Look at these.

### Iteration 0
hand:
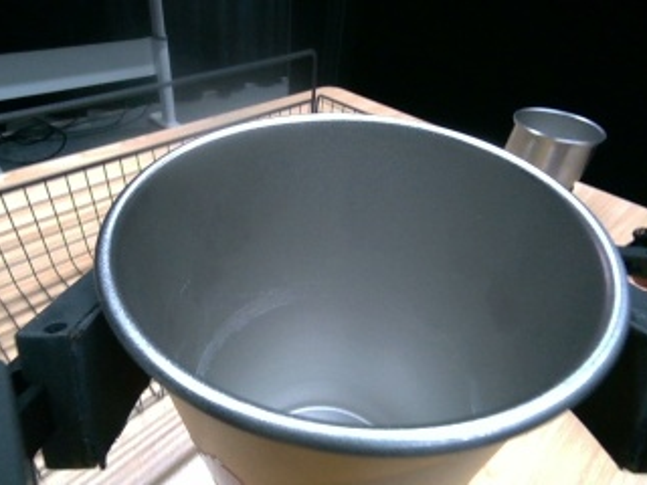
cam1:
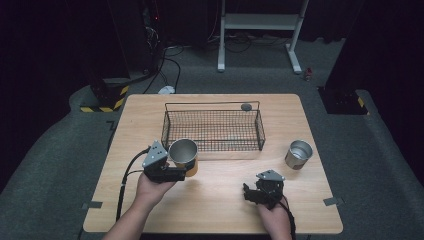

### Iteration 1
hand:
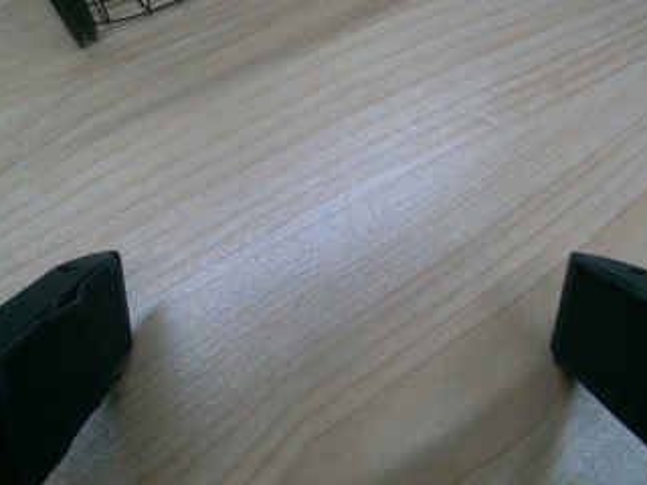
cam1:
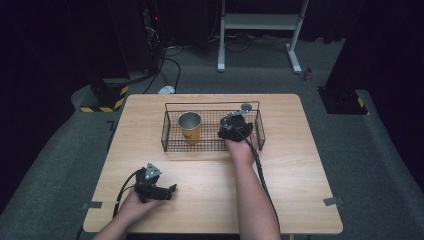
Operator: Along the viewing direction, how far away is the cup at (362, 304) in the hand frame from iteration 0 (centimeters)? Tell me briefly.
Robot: Somewhere near 13.0 cm.
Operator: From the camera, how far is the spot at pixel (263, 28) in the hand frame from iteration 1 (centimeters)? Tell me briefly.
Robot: 14.3 cm or so.
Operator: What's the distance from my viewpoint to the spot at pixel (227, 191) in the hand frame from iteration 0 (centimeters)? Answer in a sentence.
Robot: It's 9.7 cm away.
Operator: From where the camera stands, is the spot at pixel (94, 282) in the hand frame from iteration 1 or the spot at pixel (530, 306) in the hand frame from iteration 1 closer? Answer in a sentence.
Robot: The spot at pixel (94, 282) in the hand frame from iteration 1 is closer to the camera.
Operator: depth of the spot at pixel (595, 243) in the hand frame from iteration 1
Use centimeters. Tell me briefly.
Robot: Estimated at 11.3 cm.
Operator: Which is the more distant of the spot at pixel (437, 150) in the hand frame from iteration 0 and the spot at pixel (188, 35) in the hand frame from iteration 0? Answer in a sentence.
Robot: The more distant is the spot at pixel (188, 35) in the hand frame from iteration 0.
